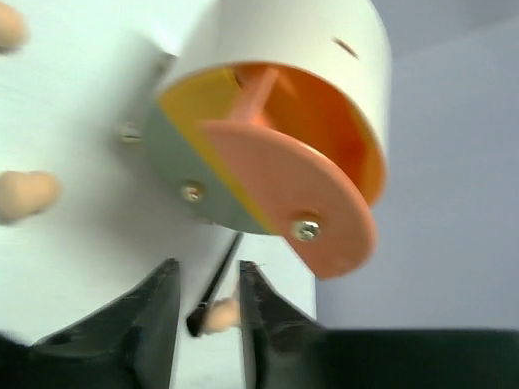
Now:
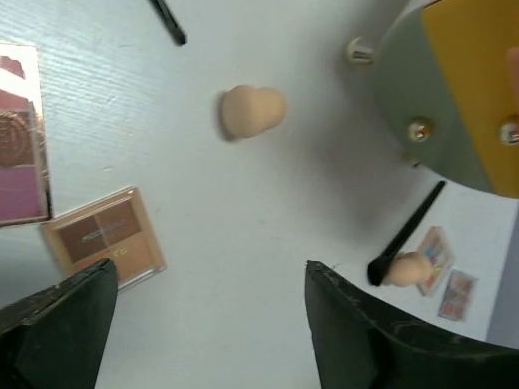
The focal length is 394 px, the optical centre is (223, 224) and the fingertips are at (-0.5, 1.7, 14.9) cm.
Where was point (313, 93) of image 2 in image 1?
[92, 172]
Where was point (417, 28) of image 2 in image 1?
[160, 112]
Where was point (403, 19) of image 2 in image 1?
[150, 106]
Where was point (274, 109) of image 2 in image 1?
[42, 191]
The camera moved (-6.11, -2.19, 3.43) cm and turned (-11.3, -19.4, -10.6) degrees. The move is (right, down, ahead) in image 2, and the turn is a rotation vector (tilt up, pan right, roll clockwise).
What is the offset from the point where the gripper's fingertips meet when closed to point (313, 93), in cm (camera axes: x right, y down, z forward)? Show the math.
Same point in image 1: (92, 172)
Lens distortion: small
Without the rotation = (92, 172) rotated by (11.3, 19.4, 10.6) degrees = (246, 83)
Parallax in x = 246 - 313 = -67 px
Pixels from centre = 246 - 223 = 23 px
Depth = (focal length * move right - pixels from centre * move ahead) / parallax = (394 * (-6.11) - 23 * 3.43) / (-67) = (-2407.34 - 78.89) / (-67) = -2486.23 / (-67) = 37.1 cm
Right of the camera ~ 8.6 cm
Down from the camera ~ -12.5 cm
From the fingertips = (right, down, depth) - fingertips = (8.6, -12.5, 37.1) - (-0.5, 1.7, 14.9) = (9.1, -14.2, 22.2) cm
Between the fingers? no
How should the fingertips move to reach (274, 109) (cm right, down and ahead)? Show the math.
Same point in image 1: (42, 191)
Lens distortion: small
Without the rotation = (42, 191) rotated by (11.3, 19.4, 10.6) degrees = (198, 97)
Parallax in x = 198 - 274 = -76 px
Pixels from centre = 198 - 223 = -25 px
Depth = (focal length * move right - pixels from centre * move ahead) / parallax = (394 * (-6.11) - (-25) * 3.43) / (-76) = (-2407.34 - (-85.75)) / (-76) = -2321.59 / (-76) = 30.5 cm
Right of the camera = (x - centre x) * depth / focal length = (274 - 223) * 30.5 / 394 = 3.9 cm
Down from the camera = (y - centre y) * depth / focal length = (109 - 224) * 30.5 / 394 = -8.9 cm
From the fingertips = (right, down, depth) - fingertips = (3.9, -8.9, 30.5) - (-0.5, 1.7, 14.9) = (4.4, -10.6, 15.6) cm
Between the fingers? no
